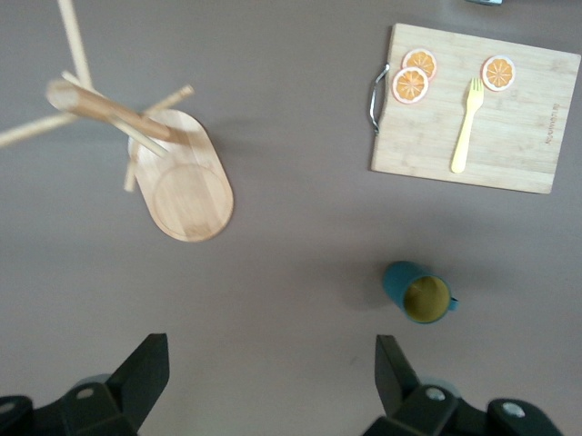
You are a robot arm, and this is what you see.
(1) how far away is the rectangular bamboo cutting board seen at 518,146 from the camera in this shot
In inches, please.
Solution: Roughly 23.9 inches.
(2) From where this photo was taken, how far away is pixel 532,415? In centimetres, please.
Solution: Roughly 9.4 centimetres.
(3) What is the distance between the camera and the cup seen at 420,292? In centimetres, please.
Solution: Roughly 61.4 centimetres.
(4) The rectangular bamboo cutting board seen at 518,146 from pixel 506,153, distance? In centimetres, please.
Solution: Roughly 2.4 centimetres.
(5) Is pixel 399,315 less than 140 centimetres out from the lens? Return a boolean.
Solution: True
